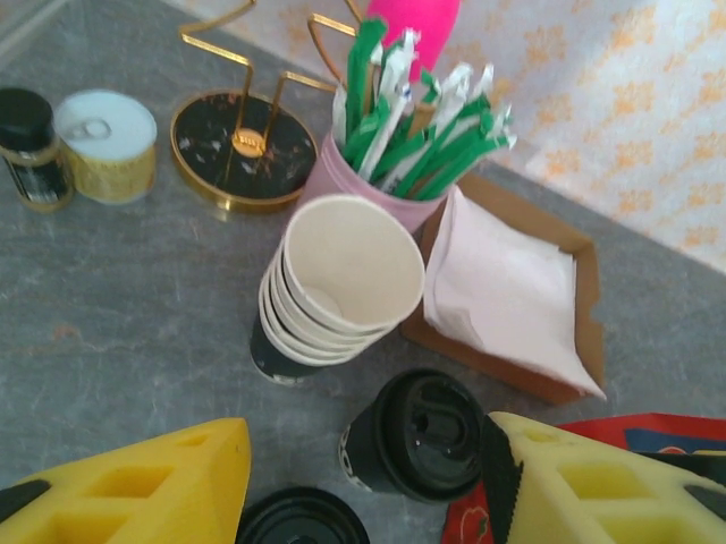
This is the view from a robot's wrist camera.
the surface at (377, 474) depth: 297mm
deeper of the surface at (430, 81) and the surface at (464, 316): The surface at (464, 316)
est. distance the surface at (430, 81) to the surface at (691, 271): 678mm
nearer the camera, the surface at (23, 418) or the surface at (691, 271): The surface at (23, 418)
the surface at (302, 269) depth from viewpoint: 326mm
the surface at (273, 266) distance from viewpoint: 274mm
